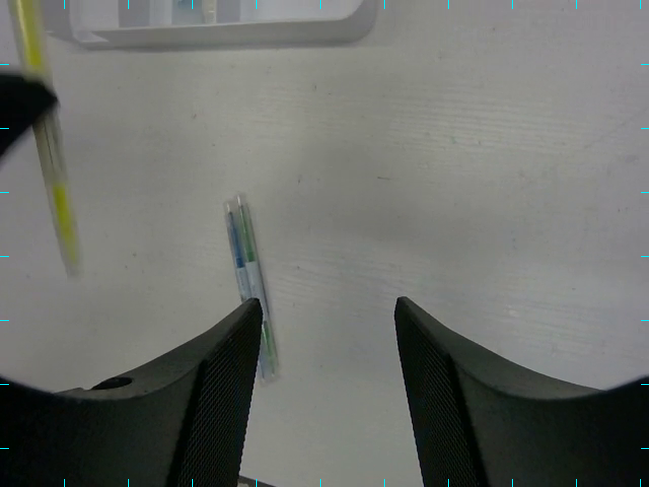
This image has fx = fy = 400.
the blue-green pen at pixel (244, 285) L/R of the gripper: Left
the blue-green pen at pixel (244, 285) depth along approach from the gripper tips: 0.100m
